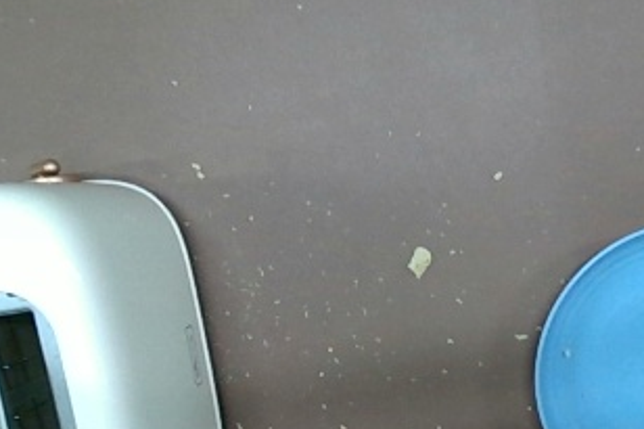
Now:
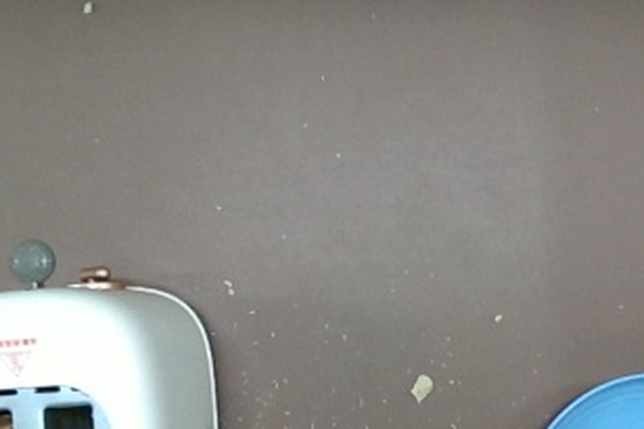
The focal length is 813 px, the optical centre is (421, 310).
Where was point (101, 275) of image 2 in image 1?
[50, 169]
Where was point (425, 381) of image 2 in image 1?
[423, 254]
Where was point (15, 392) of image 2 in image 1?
out of view
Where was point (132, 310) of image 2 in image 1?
[67, 203]
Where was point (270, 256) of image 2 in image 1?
[238, 131]
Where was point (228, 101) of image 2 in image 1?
out of view
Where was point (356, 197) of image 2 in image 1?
[325, 54]
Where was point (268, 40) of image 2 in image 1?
out of view
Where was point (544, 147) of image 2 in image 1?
out of view
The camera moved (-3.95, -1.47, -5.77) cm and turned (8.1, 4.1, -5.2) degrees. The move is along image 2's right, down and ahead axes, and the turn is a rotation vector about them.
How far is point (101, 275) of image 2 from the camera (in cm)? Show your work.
Same point in image 1: (50, 169)
Lens distortion: small
Without the rotation = (50, 169) rotated by (-8.1, -4.1, 5.2) degrees = (-6, 246)
Disparity in x = -6 - 101 = -107 px
Pixels from centre = -6 - 421 = -427 px
Depth = (focal length * move right - pixels from centre * move ahead) / disparity = (813 * (-3.95) - (-427) * (-5.77)) / (-107) = (-3211.35 - 2463.79) / (-107) = -5675.14 / (-107) = 53.0 cm
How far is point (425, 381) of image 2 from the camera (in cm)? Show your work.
Same point in image 1: (423, 254)
Lens distortion: small
Without the rotation = (423, 254) rotated by (-8.1, -4.1, 5.2) degrees = (365, 367)
Disparity in x = 365 - 425 = -60 px
Pixels from centre = 365 - 421 = -56 px
Depth = (focal length * move right - pixels from centre * move ahead) / disparity = (813 * (-3.95) - (-56) * (-5.77)) / (-60) = (-3211.35 - 323.12) / (-60) = -3534.47 / (-60) = 58.9 cm
